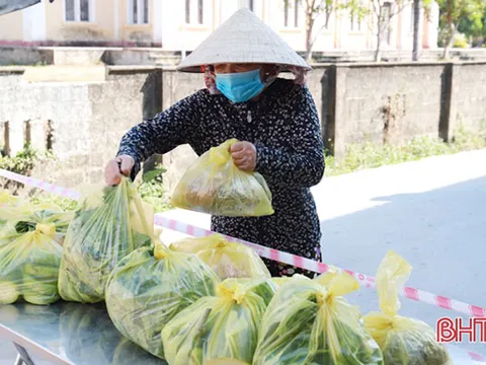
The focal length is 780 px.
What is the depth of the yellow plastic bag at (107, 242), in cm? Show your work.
Endpoints: (138, 193), (58, 291)
True size ≈ 36.9 cm
Size in pixels = √((138 − 58)² + (291 − 193)²) = 127 px
Depth = focal length × true size / size in pixels = 780 × 36.9 / 127 = 226.6 cm
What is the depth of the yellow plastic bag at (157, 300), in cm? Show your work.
Endpoints: (193, 254), (128, 339)
True size ≈ 27.4 cm
Size in pixels = √((193 − 128)² + (339 − 254)²) = 107 px
Depth = focal length × true size / size in pixels = 780 × 27.4 / 107 = 199.7 cm
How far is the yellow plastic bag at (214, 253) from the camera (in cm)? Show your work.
Endpoints: (179, 239), (270, 277)
True size ≈ 28.6 cm
Size in pixels = √((270 − 179)² + (277 − 239)²) = 99 px
Depth = focal length × true size / size in pixels = 780 × 28.6 / 99 = 225.3 cm
